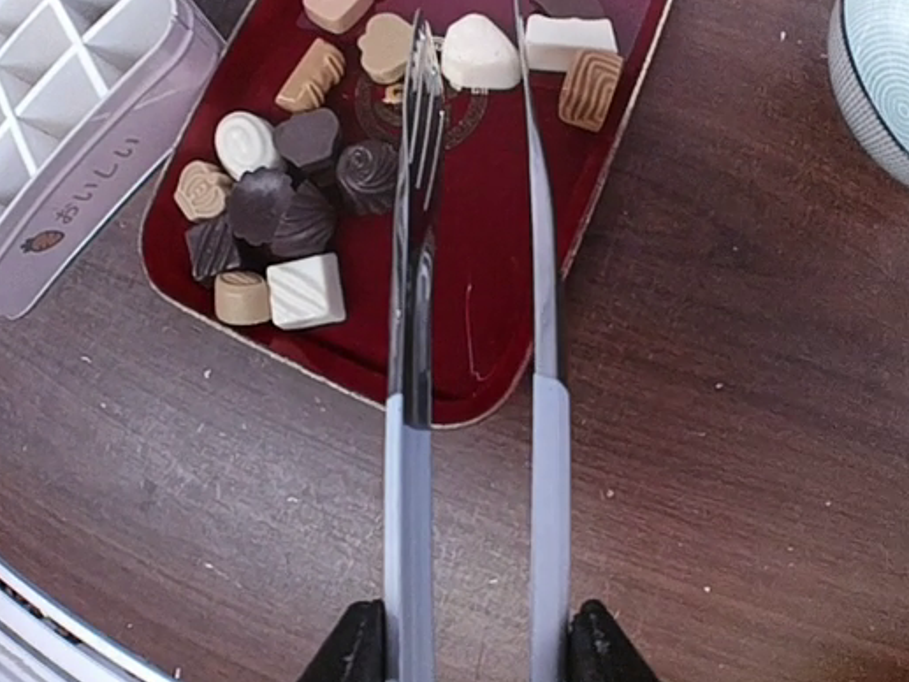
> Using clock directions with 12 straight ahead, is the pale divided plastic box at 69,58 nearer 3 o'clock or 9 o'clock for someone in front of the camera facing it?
3 o'clock
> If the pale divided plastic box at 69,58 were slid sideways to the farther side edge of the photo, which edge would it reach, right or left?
right
